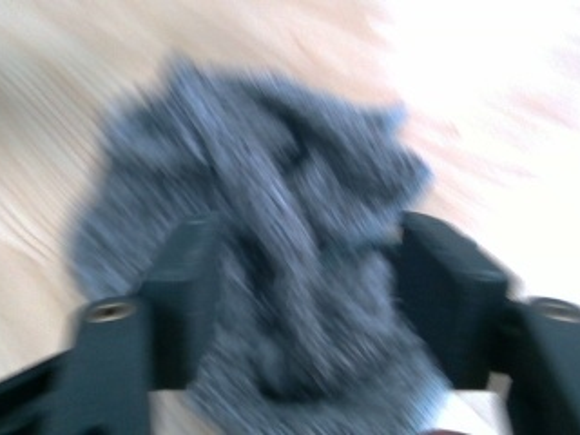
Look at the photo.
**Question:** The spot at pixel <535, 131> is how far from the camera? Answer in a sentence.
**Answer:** The spot at pixel <535, 131> appears at a camera distance of 23 centimetres.

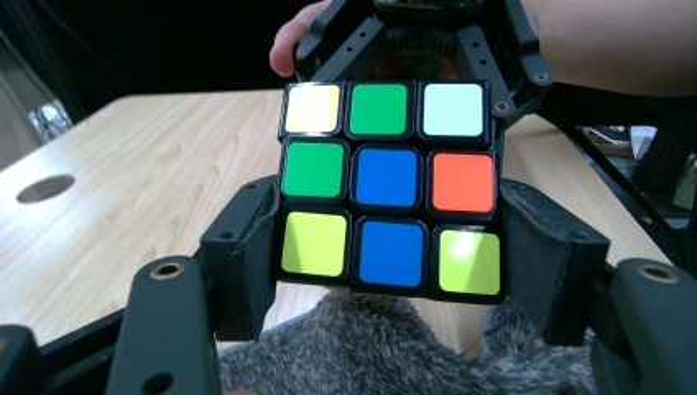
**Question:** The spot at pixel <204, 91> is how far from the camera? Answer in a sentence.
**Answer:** The spot at pixel <204, 91> appears at a camera distance of 128 centimetres.

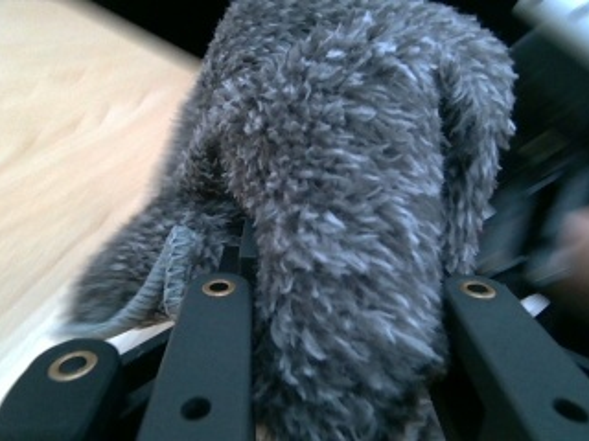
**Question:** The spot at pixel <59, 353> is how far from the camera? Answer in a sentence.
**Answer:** The spot at pixel <59, 353> appears at a camera distance of 6 centimetres.

